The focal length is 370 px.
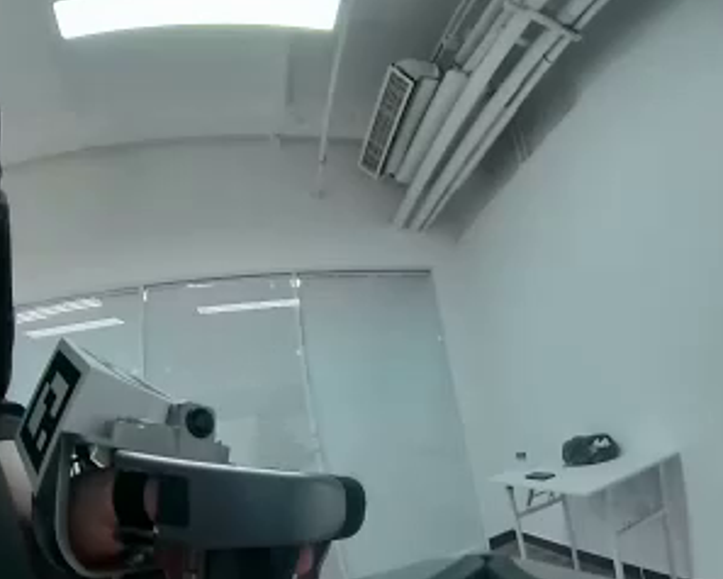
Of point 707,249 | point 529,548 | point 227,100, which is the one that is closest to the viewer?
point 707,249

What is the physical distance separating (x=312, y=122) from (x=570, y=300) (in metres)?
2.505

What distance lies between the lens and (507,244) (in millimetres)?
2543

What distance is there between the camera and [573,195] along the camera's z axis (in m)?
1.888

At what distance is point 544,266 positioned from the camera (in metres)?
2.137

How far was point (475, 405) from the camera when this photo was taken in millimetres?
2843

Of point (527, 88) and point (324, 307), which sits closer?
point (527, 88)

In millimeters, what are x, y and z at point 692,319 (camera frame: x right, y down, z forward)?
(1347, 57, 1124)

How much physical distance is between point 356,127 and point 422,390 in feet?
7.482

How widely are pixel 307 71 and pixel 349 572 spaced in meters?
3.677

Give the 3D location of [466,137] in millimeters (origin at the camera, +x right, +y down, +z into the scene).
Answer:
(636, -1035, 2402)

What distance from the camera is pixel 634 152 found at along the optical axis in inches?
57.58

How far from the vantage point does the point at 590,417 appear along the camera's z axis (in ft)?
5.510

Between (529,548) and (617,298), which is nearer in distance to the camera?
(617,298)

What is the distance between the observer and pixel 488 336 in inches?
109.16

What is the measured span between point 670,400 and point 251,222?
310.4 cm

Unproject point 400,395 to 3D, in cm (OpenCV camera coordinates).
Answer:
(28.1, 82.5, 284.4)

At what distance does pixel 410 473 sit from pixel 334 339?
1201mm

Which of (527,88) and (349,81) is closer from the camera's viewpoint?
(527,88)

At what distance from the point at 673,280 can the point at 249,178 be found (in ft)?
10.259

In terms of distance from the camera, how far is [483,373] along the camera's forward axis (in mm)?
2870

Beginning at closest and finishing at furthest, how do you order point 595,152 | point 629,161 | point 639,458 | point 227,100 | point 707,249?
point 707,249, point 639,458, point 629,161, point 595,152, point 227,100

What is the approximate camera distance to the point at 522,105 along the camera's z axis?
7.848ft
